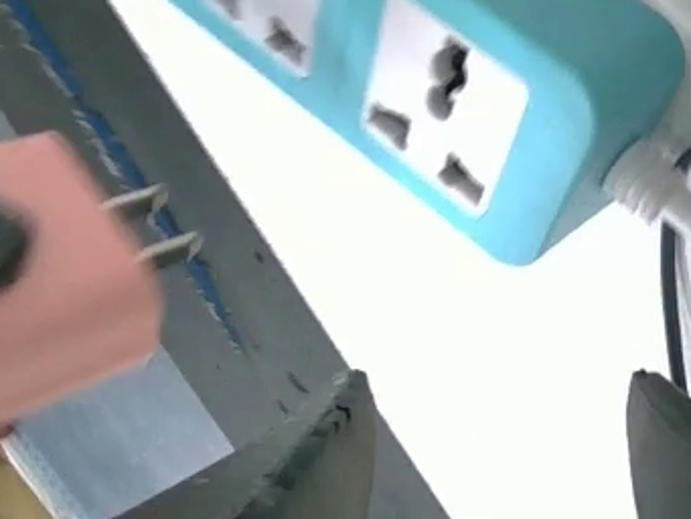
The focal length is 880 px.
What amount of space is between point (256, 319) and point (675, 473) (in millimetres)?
247

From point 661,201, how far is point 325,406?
0.082m

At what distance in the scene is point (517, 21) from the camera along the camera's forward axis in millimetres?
148

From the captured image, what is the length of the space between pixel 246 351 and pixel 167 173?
7.6cm

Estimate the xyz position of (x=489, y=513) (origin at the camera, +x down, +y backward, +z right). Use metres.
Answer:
(0.085, -0.286, 0.048)

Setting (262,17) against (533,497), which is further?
(533,497)

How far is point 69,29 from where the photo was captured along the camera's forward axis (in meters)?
0.325

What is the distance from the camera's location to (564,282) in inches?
8.25

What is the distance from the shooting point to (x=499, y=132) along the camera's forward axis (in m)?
0.159

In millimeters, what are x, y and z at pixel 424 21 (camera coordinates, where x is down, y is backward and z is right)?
(-43, -159, 15)

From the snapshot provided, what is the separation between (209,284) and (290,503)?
0.850 ft

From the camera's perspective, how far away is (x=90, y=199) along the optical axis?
0.158m

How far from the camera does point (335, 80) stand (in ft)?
0.606

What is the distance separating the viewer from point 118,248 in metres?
0.153

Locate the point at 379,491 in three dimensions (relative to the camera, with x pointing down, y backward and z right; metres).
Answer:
(0.089, -0.337, 0.014)

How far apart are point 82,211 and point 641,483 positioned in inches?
3.97

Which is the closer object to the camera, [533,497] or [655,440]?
[655,440]

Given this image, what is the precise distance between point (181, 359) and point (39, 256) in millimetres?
261

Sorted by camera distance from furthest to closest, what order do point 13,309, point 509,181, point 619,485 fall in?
1. point 619,485
2. point 509,181
3. point 13,309

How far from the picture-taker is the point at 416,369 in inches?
10.85

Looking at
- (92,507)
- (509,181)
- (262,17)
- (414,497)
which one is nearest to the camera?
(509,181)

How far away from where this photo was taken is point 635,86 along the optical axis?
15.0cm

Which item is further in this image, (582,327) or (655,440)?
(582,327)
